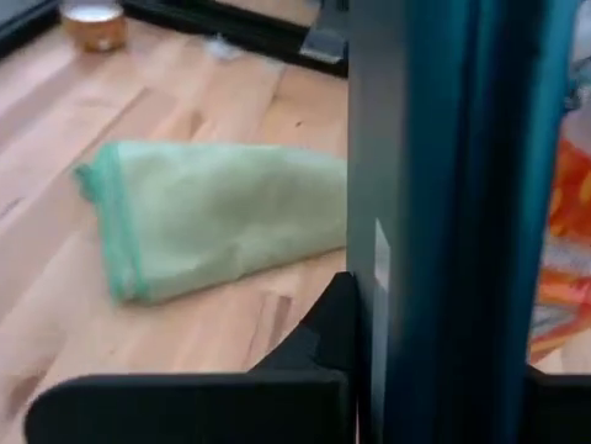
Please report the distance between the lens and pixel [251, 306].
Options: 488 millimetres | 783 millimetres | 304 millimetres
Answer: 304 millimetres
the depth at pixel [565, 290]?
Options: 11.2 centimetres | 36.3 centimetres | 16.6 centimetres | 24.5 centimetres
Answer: 16.6 centimetres
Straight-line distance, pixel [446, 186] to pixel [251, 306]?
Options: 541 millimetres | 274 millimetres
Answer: 274 millimetres
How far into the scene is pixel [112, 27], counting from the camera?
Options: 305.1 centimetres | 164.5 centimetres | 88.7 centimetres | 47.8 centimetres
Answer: 47.8 centimetres
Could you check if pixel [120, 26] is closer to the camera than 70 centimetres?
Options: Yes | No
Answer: Yes
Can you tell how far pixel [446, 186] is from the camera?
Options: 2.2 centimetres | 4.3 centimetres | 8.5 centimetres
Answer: 4.3 centimetres
